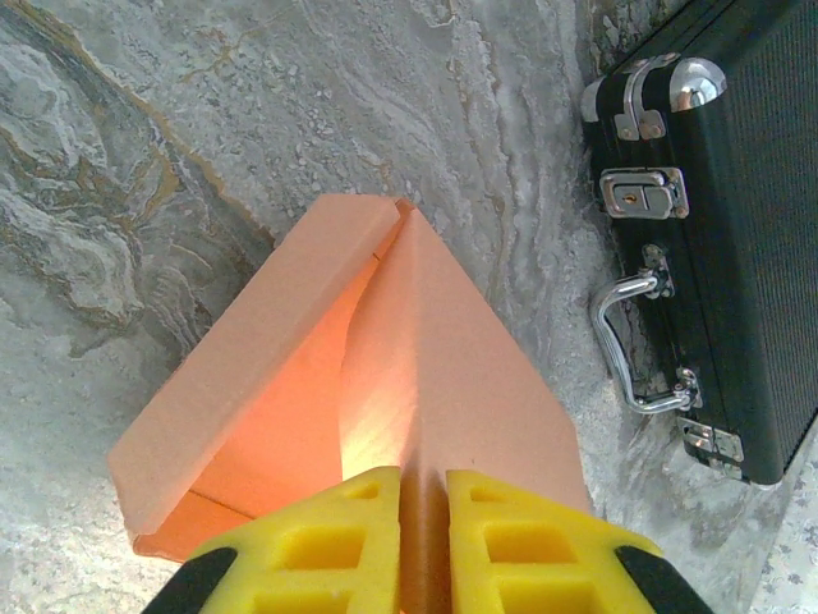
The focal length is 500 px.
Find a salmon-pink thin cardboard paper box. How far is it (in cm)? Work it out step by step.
Position in the image: (359, 357)
Edge pixels: (171, 556), (498, 321)
Size in pixels = √((498 − 171)² + (556 − 321)²) = 403 px
Physical size ≈ 10.9 cm
Depth = focal length × physical size / size in pixels = 500 × 10.9 / 403 = 13.5 cm
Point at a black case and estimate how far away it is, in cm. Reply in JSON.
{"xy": [717, 216], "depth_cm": 22.8}
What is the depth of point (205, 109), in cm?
15.2
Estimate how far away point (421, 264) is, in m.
0.13
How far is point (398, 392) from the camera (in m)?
0.11
